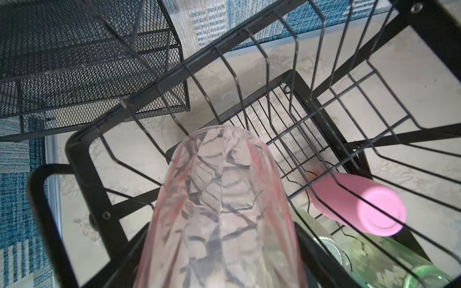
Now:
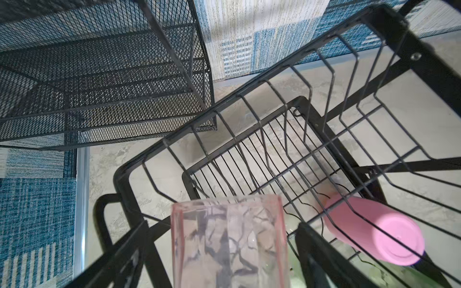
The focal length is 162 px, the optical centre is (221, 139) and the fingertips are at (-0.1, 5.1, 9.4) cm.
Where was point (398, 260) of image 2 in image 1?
[380, 231]
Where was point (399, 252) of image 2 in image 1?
[381, 223]
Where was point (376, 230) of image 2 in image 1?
[362, 202]
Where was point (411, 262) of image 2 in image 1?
[392, 233]
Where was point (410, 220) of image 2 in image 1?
[394, 192]
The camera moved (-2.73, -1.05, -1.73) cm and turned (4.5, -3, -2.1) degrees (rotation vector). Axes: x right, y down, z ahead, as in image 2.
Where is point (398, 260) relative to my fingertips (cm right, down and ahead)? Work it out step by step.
In image 1: (380, 231)
Lens distortion: small
Without the rotation = (380, 231) rotated by (-4.5, 3, 2.1) degrees = (403, 261)
Shift in x = 403 - 398 = 5 px, too small to triangulate
Depth by eye: about 19.8 cm
Right of the camera: about 21.8 cm
Down from the camera: about 13.9 cm
Offset = (right, down, depth) - fingertips = (21.8, 13.9, 19.8) - (-0.1, 5.1, 9.4) = (21.9, 8.8, 10.4) cm
Between the fingers? no
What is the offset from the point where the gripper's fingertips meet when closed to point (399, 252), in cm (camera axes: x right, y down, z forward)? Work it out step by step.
In image 1: (381, 223)
Lens distortion: small
Without the rotation = (381, 223) rotated by (-4.5, 3, 2.1) degrees = (403, 252)
Shift in x = 403 - 399 = 4 px, too small to triangulate
Depth by eye: about 19.8 cm
Right of the camera: about 21.9 cm
Down from the camera: about 13.0 cm
Offset = (right, down, depth) - fingertips = (21.9, 13.0, 19.8) - (-0.1, 5.1, 9.4) = (22.0, 7.9, 10.4) cm
Between the fingers? no
